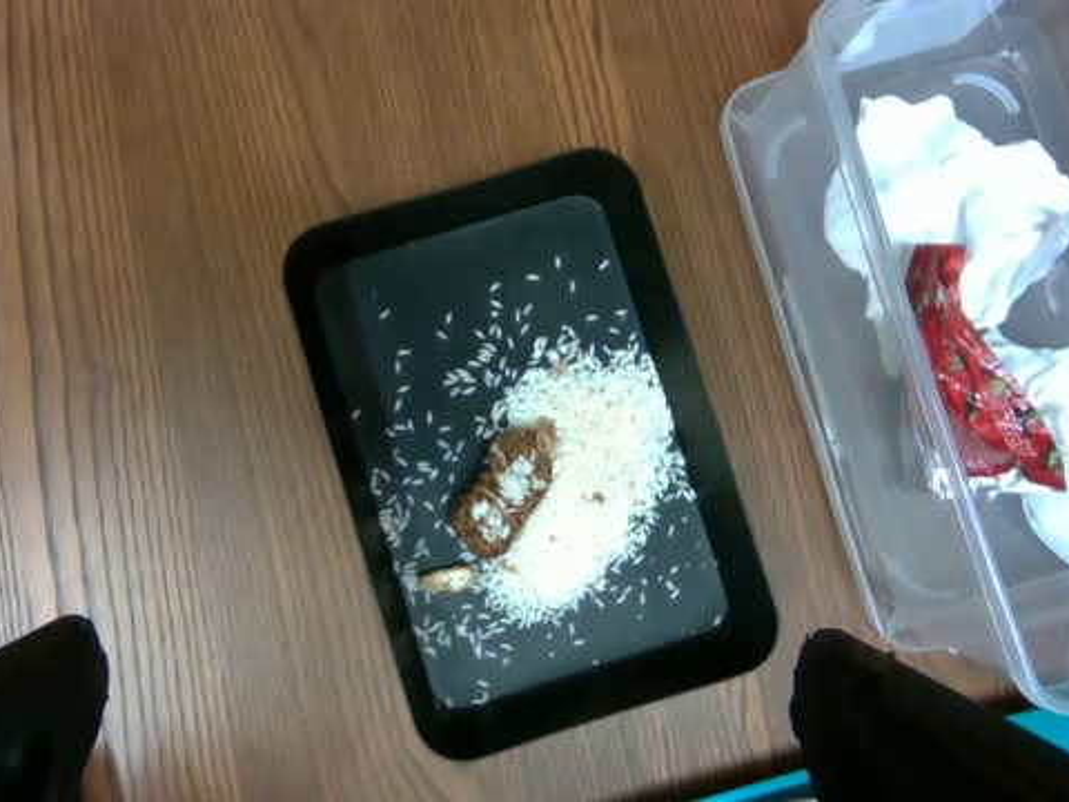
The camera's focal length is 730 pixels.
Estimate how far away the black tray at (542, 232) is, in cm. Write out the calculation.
True span ≈ 28.7 cm
Edge pixels: (448, 193), (608, 712)
Span in the image = √((608 − 448)² + (712 − 193)²) = 543 px
Depth = focal length × true span / span in the image = 730 × 28.7 / 543 = 38.6 cm
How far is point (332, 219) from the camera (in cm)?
40.3
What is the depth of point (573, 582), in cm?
38.7
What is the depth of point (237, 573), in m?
0.39
